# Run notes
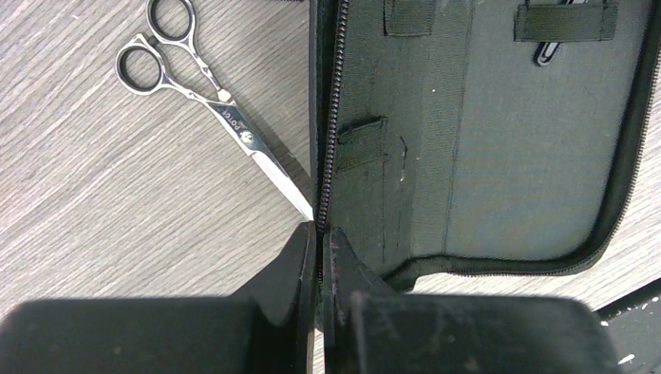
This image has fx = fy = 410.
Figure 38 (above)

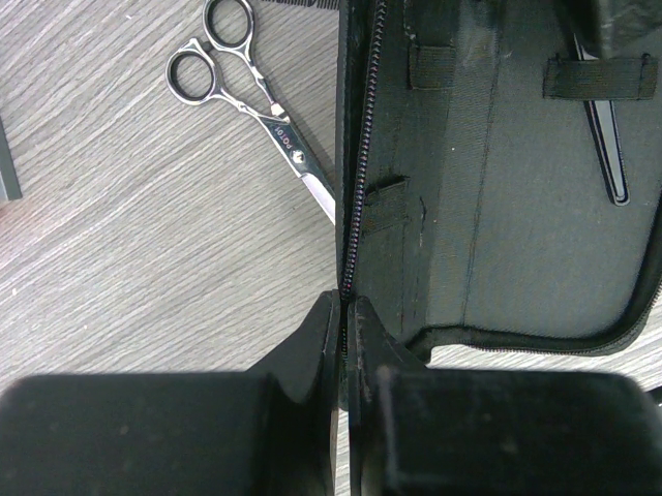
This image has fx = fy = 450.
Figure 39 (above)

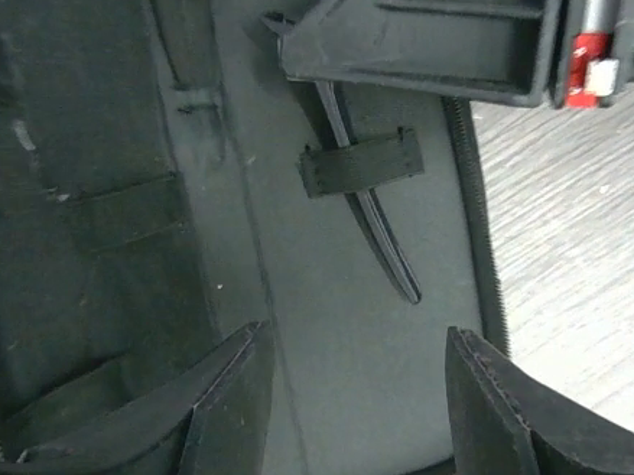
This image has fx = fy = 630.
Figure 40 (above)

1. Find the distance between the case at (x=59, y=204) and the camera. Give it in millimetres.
Approximately 184 mm
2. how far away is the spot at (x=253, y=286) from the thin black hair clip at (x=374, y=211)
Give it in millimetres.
Approximately 54 mm
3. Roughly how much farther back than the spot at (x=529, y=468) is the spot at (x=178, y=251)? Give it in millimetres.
Approximately 146 mm
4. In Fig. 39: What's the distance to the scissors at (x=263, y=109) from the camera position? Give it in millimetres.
Approximately 216 mm
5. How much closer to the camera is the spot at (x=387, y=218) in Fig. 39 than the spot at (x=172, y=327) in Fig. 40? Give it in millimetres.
51 mm
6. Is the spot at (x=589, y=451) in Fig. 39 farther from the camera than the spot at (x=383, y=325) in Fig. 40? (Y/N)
N
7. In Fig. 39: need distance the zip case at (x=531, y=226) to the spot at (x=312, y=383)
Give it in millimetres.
Approximately 165 mm
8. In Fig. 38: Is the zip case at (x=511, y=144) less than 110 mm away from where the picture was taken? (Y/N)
N
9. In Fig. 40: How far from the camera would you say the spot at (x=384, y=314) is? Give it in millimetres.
Approximately 243 mm
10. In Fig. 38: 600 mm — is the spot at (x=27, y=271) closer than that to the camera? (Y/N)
Y
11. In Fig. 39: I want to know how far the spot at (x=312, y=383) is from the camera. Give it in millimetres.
Approximately 79 mm
